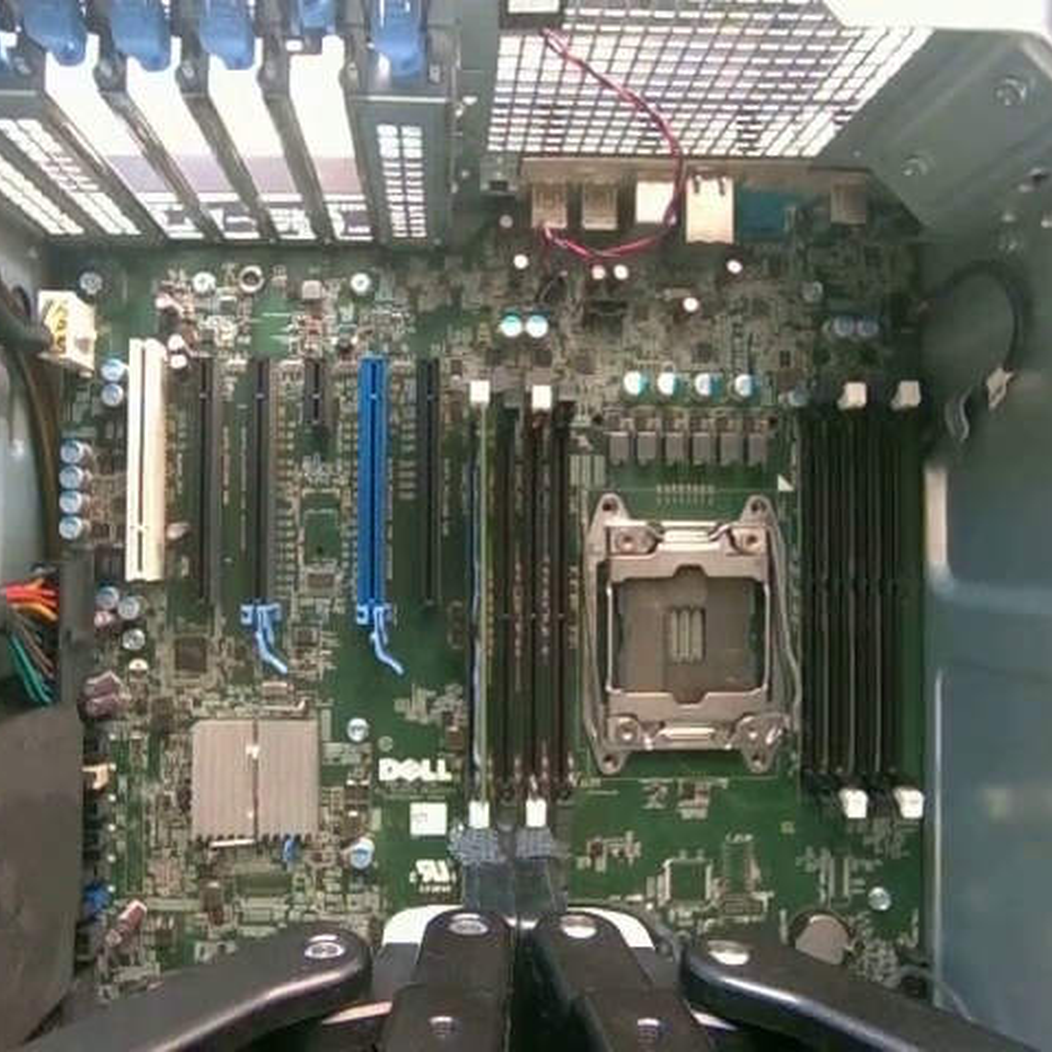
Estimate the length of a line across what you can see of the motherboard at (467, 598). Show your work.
True size ~ 30.5 cm
Endpoints: (98, 605), (911, 591)
Apparent size = sqrt((911 - 98)**2 + (605 - 591)**2) = 813 px
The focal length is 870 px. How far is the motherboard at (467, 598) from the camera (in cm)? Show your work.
Depth = focal length * true size / apparent size = 870 * 30.5 / 813 = 32.6 cm
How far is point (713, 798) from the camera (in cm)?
32.5
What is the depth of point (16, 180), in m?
0.27
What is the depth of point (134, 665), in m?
0.32
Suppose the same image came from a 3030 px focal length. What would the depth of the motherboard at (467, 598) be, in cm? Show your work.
Depth = focal length * true size / apparent size = 3030 * 30.5 / 813 = 113.7 cm
